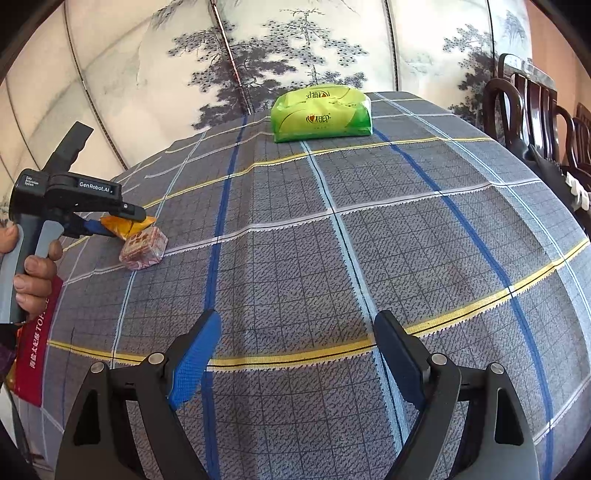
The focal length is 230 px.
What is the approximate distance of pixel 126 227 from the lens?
0.215m

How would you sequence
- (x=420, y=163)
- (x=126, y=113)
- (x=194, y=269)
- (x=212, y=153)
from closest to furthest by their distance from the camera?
(x=194, y=269), (x=420, y=163), (x=212, y=153), (x=126, y=113)

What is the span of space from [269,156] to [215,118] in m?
0.433

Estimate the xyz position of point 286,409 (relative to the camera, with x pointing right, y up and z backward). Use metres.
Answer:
(-0.005, -0.080, -0.094)

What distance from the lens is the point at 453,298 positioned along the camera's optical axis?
110 mm

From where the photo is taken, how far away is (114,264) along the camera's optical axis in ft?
0.672

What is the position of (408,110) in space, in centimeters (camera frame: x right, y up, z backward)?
(19.8, 24.8, -31.2)

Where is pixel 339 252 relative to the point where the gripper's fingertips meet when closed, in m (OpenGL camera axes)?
(0.028, 0.036, -0.022)

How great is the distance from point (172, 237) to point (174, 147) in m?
0.349

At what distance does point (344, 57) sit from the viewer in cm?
46.0

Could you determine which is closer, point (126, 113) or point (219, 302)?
point (219, 302)

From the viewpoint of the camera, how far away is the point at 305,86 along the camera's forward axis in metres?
0.516

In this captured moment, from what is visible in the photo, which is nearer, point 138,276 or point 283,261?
point 283,261

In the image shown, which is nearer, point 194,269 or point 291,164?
point 194,269

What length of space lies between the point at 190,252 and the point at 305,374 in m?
0.139

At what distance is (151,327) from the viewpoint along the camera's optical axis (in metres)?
0.142

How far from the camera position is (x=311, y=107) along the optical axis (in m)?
0.246

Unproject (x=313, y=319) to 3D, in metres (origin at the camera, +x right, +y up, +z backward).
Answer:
(0.009, -0.039, -0.125)

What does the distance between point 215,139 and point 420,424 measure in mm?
464

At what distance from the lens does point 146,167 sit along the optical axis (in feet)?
1.328

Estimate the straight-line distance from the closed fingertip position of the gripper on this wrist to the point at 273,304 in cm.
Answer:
1.7

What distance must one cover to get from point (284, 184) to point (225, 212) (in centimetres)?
6.4

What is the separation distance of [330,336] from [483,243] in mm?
131

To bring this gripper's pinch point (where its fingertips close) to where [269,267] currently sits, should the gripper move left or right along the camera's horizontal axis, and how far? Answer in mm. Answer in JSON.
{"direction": "left", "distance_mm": 19}

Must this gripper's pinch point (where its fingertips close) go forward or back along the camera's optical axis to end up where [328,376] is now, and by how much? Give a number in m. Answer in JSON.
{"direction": "back", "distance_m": 0.027}

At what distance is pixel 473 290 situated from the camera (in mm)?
109

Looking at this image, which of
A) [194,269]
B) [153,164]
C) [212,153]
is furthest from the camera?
[153,164]
